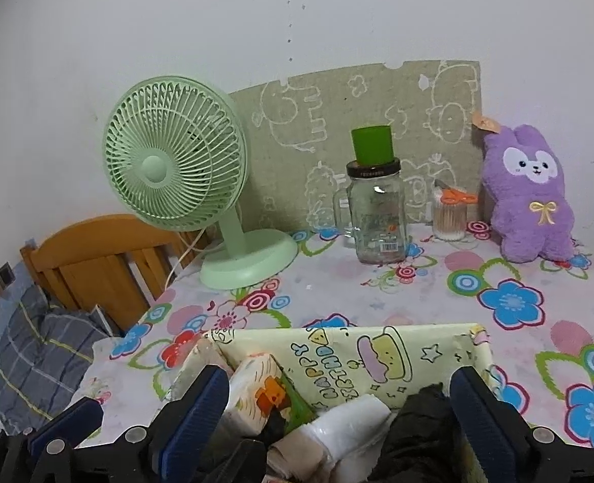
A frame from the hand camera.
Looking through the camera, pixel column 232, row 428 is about 16.4 cm away.
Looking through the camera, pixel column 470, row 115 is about 42.2 cm away.
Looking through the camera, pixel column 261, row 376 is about 18.2 cm away.
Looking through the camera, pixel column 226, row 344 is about 21.1 cm away.
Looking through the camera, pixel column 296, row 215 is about 59.3 cm away.
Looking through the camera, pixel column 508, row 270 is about 34.2 cm away.
